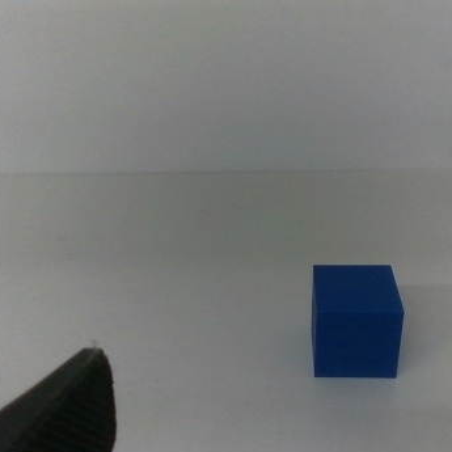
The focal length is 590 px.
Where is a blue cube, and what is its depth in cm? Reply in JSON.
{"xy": [355, 321], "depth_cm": 33.3}
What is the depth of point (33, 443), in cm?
8.4
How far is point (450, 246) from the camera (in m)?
0.504
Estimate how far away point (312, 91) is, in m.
0.610
